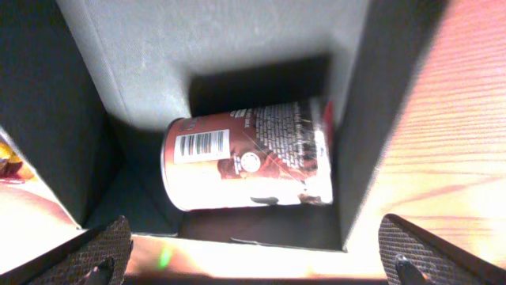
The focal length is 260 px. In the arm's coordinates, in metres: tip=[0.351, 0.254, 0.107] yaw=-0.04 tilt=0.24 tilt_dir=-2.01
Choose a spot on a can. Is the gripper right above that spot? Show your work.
Can: at (245, 157)
Going straight down, the gripper lands at: (262, 128)
Offset right in the picture ≈ -0.009 m
Offset up in the picture ≈ -0.013 m
Picture right, in the arm's axes = (cos(yaw), sin(yaw)) = (cos(-0.04), sin(-0.04)) = (0.999, -0.040)
Picture up, in the arm's axes = (-sin(yaw), cos(yaw)) = (0.040, 0.999)
Move = offset right · picture right + offset up · picture up = -0.009 · (0.999, -0.040) + (-0.013) · (0.040, 0.999) = (-0.010, -0.013) m
Target = tip + move = (0.351, 0.254) + (-0.010, -0.013) = (0.341, 0.241) m
Distance to move = √((-0.010)² + (-0.013)²) = 0.016 m
Lined up (within 0.02 m)? 0.016 < 0.02, so yes
